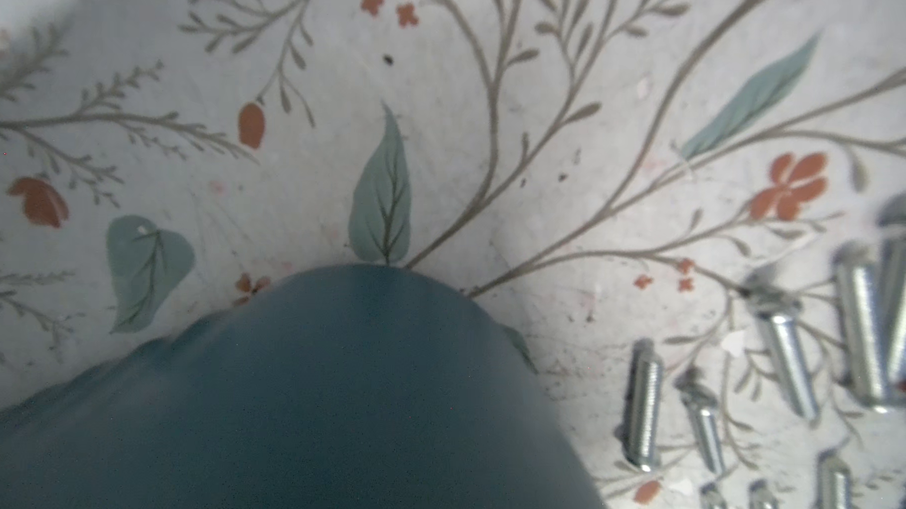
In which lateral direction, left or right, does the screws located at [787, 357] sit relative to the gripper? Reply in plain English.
Relative to the end effector, the screws located at [787, 357] falls on the right.
